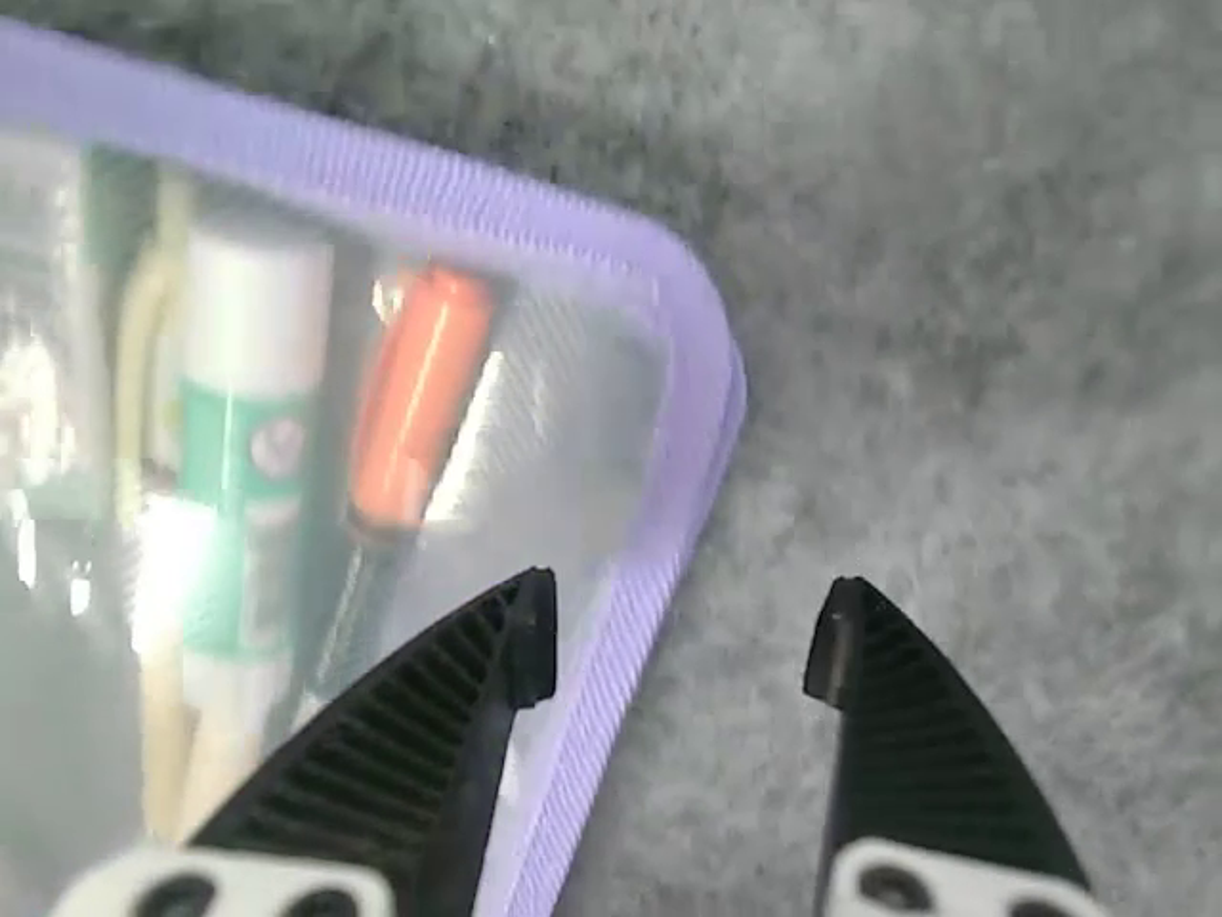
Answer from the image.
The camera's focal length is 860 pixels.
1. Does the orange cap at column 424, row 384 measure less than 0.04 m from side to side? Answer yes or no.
Yes
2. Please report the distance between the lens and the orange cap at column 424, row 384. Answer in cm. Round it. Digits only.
15
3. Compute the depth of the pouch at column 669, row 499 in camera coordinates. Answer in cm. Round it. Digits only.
16
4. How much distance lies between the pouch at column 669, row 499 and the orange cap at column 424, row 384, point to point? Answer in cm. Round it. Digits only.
5
